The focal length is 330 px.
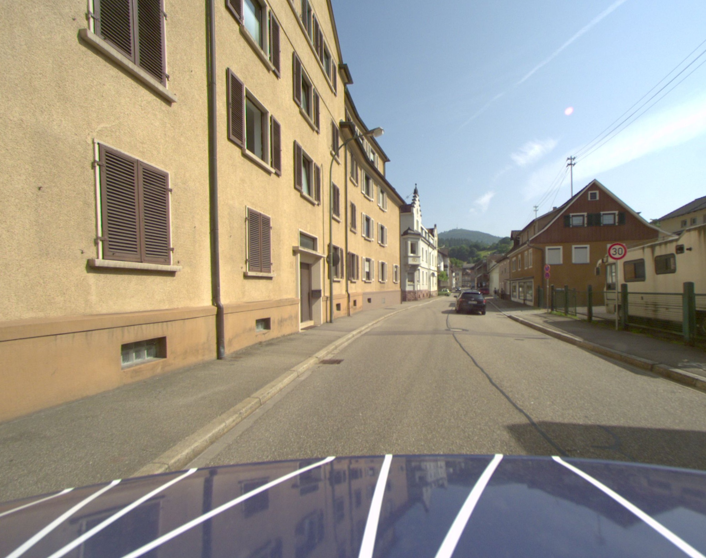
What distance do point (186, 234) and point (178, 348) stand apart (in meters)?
2.02

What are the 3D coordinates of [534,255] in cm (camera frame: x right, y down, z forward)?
(1471, -194, 2472)

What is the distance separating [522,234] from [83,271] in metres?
36.5

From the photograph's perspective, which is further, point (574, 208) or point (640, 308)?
point (574, 208)

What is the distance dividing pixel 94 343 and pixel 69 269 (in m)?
0.95

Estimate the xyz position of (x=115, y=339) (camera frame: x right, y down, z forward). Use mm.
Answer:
(-3177, 839, 4816)

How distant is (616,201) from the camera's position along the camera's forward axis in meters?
22.4

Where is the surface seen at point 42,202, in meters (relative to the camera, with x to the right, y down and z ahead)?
(-3.46, -0.85, 4.16)

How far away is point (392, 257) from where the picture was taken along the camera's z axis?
2812cm

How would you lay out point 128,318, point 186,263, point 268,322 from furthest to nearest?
1. point 268,322
2. point 186,263
3. point 128,318

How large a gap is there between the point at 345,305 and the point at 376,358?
881 centimetres

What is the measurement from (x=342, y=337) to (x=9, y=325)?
789 cm

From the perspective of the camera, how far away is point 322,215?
13732 millimetres

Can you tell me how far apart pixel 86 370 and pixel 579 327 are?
563 inches

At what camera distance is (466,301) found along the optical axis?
58.8ft

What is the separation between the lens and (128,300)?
5.12m

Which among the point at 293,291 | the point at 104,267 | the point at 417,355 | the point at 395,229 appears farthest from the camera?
the point at 395,229

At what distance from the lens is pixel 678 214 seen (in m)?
32.1

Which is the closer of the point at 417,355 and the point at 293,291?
the point at 417,355

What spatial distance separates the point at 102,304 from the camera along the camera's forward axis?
476 centimetres

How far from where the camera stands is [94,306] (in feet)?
15.2

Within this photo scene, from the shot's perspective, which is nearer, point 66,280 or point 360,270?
point 66,280

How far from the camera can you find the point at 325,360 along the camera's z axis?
308 inches
